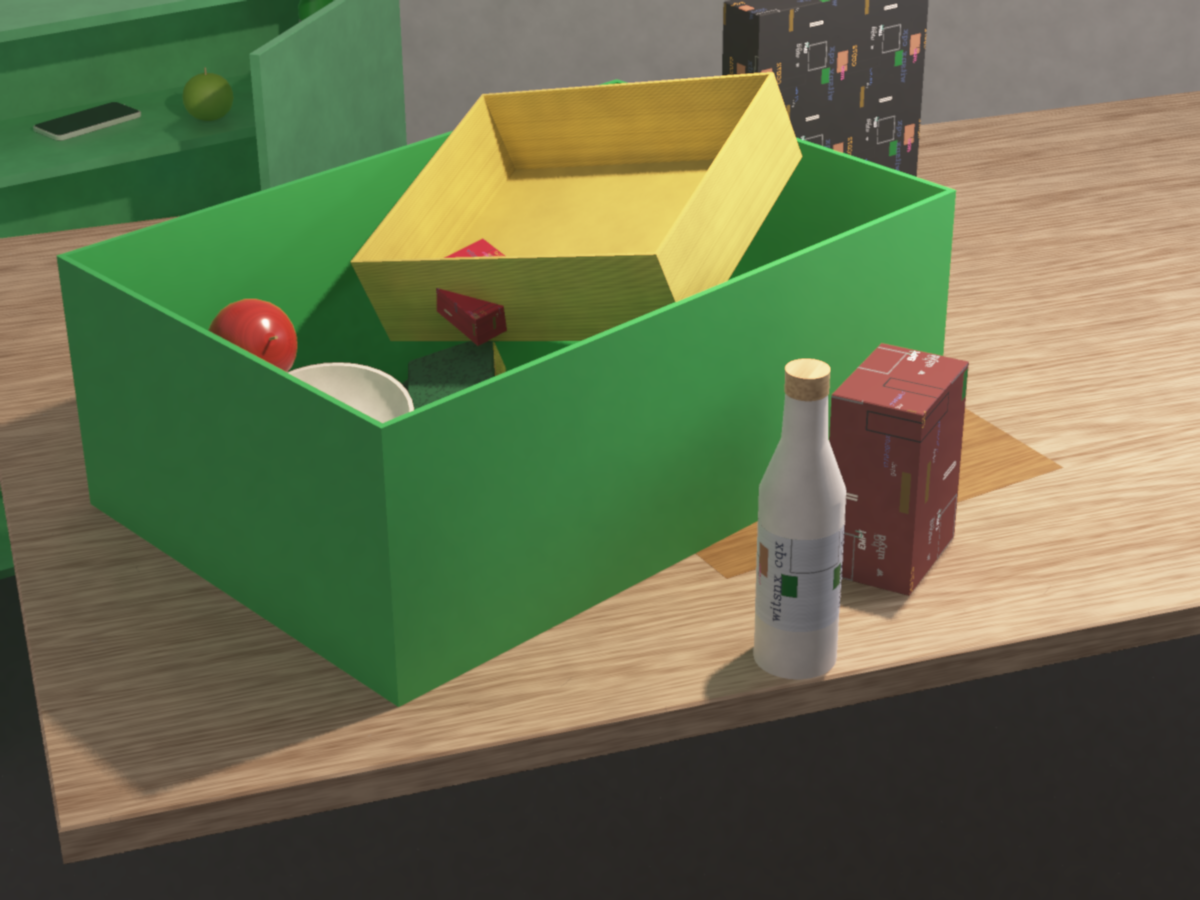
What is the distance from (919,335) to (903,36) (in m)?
0.344

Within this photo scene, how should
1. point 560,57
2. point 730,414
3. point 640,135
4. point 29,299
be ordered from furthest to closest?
point 560,57 → point 29,299 → point 640,135 → point 730,414

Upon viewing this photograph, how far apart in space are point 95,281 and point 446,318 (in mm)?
277

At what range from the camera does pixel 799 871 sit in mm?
2551

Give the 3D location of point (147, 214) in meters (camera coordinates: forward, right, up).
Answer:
(3.289, -0.699, 0.364)

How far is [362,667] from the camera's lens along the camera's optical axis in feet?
4.937

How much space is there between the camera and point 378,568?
4.736 feet

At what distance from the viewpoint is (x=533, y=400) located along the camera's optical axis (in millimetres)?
1475

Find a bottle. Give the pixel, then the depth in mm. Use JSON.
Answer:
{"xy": [800, 536], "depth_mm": 1458}

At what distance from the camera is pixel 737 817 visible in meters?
2.643

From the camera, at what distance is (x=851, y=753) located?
2758 millimetres

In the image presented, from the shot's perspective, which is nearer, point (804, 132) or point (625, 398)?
point (625, 398)

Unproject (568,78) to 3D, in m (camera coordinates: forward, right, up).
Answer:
(4.349, -0.064, 0.758)

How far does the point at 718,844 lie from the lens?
2597mm

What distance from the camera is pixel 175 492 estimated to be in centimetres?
162.5

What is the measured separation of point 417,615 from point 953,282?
860 millimetres

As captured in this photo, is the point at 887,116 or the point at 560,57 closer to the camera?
the point at 887,116

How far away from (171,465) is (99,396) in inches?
3.89
